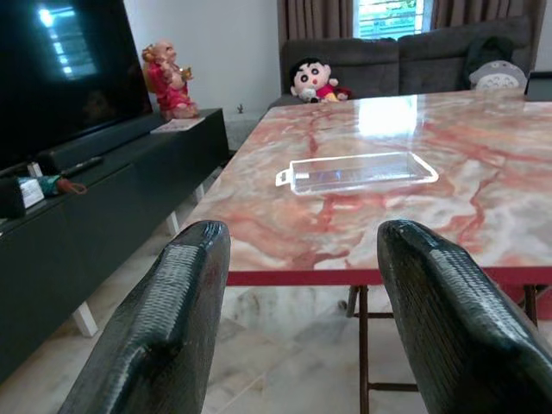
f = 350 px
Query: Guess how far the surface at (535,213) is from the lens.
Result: 35.8 centimetres
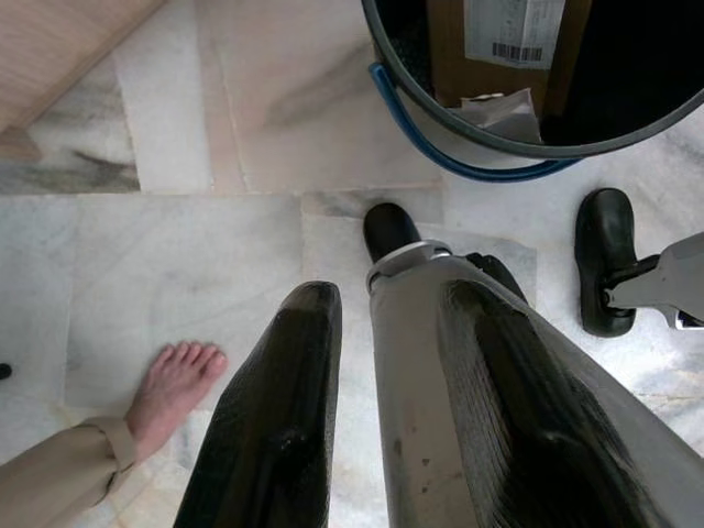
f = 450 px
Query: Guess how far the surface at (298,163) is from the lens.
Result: 62.8 centimetres
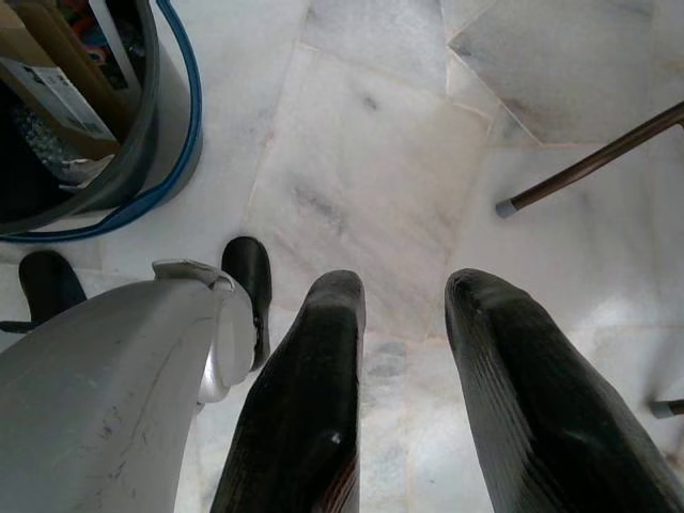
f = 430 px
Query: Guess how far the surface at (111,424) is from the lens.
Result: 13.1 centimetres
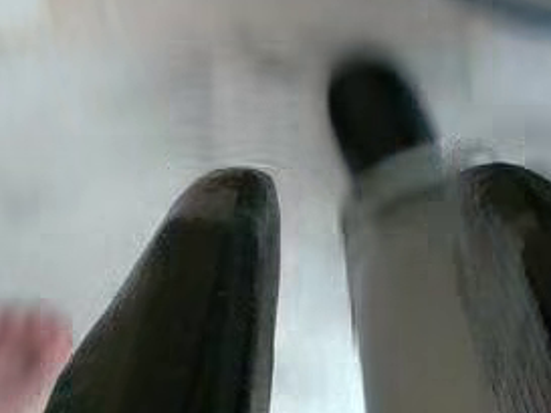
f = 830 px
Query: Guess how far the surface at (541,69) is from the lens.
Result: 59.9 centimetres
